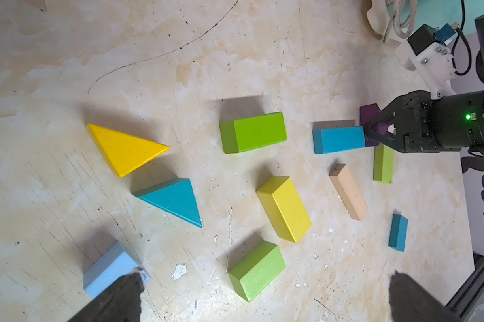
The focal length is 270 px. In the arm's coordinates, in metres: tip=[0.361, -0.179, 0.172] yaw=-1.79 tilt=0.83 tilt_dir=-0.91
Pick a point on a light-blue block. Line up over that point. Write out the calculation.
Light-blue block: at (116, 263)
Spot straight below the gripper: (152, 228)
Offset right in the picture ≈ -0.029 m
Offset up in the picture ≈ -0.016 m
Picture right, in the arm's axes = (cos(yaw), sin(yaw)) = (cos(-1.79), sin(-1.79)) = (-0.217, -0.976)
Picture up, in the arm's axes = (-sin(yaw), cos(yaw)) = (0.976, -0.217)
Move = offset right × picture right + offset up × picture up = -0.029 × (-0.217, -0.976) + (-0.016) × (0.976, -0.217) = (-0.009, 0.032) m
New position = tip + move = (0.361, -0.179) + (-0.009, 0.032) = (0.352, -0.147) m
Length of the move = √((-0.009)² + 0.032²) = 0.033 m
Lined up already (within 0.02 m)? 0.033 ≥ 0.02, so no
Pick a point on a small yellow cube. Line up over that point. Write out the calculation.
Small yellow cube: at (276, 194)
Spot straight below the gripper: (152, 228)
Offset right in the picture ≈ 0.111 m
Offset up in the picture ≈ 0.024 m
Picture right, in the arm's axes = (cos(yaw), sin(yaw)) = (cos(-1.79), sin(-1.79)) = (-0.217, -0.976)
Picture up, in the arm's axes = (-sin(yaw), cos(yaw)) = (0.976, -0.217)
Move = offset right × picture right + offset up × picture up = 0.111 × (-0.217, -0.976) + 0.024 × (0.976, -0.217) = (-0.001, -0.114) m
New position = tip + move = (0.361, -0.179) + (-0.001, -0.114) = (0.360, -0.293) m
Length of the move = √((-0.001)² + (-0.114)²) = 0.114 m
Lined up already (within 0.02 m)? 0.114 ≥ 0.02, so no
